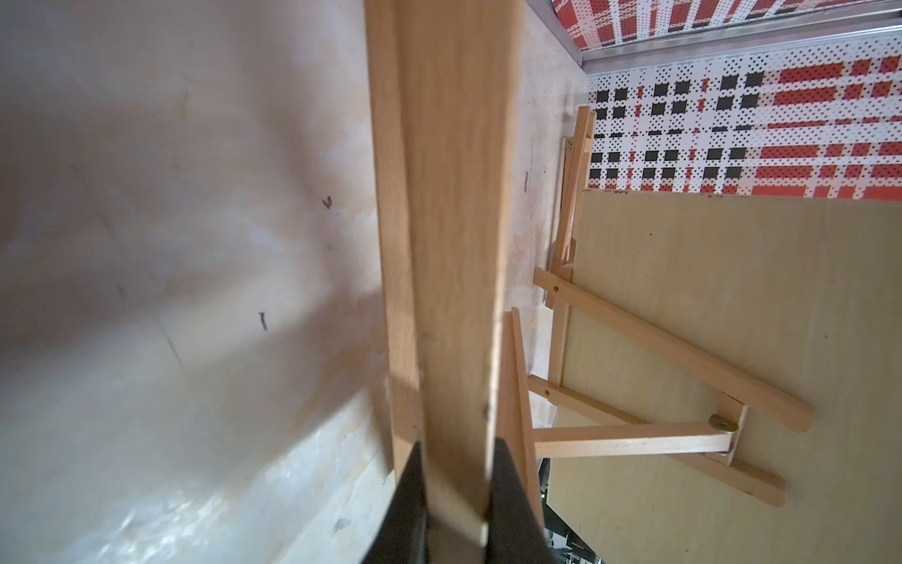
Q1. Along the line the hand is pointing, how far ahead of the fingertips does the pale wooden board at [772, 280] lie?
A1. About 16.6 cm along the axis.

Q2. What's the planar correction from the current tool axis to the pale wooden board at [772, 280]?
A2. Shift 25.6 cm to the right and 2.9 cm down.

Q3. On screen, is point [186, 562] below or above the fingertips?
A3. In the picture, point [186, 562] is below the fingertips.

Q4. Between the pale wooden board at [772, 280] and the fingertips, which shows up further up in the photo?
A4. In the photo, the pale wooden board at [772, 280] appears further up.

